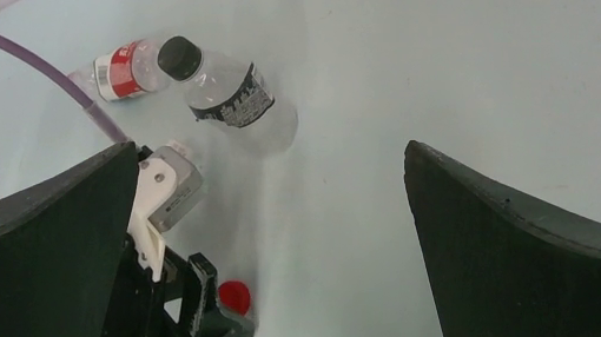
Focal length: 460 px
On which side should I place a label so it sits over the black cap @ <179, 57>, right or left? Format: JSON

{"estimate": "left"}

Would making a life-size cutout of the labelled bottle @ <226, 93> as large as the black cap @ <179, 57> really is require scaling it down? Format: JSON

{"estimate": "yes"}

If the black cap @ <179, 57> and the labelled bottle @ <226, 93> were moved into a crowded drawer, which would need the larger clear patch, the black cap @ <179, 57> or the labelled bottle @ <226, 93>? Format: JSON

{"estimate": "the labelled bottle"}

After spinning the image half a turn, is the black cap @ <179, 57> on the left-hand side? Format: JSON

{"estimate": "no"}

